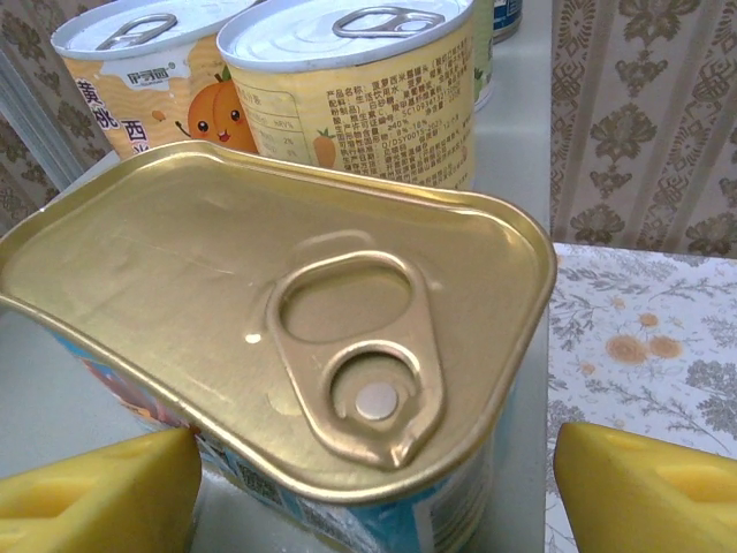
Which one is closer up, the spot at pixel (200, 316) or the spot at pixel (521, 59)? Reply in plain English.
Going with the spot at pixel (200, 316).
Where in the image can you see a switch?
There isn't a switch in this view.
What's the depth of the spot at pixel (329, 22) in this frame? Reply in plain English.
I'd estimate 5.2 inches.
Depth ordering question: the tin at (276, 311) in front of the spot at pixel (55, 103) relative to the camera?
yep
